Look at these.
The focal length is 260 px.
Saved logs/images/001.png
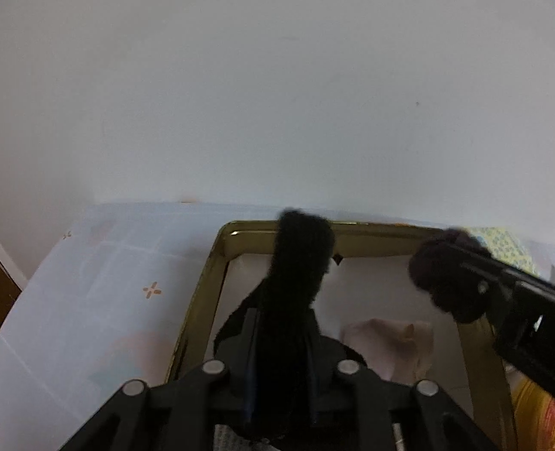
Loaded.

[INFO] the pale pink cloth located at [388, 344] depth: 5.5 inches.
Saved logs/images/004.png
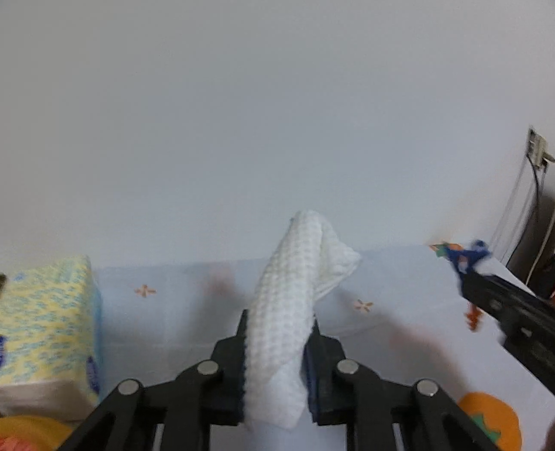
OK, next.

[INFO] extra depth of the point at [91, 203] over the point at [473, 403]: 3.6 inches.
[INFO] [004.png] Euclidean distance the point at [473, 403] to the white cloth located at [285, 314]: 7.3 inches.
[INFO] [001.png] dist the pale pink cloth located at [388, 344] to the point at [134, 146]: 12.8 inches.
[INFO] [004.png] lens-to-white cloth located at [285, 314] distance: 3.7 inches.
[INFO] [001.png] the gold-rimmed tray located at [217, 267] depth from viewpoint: 7.5 inches.
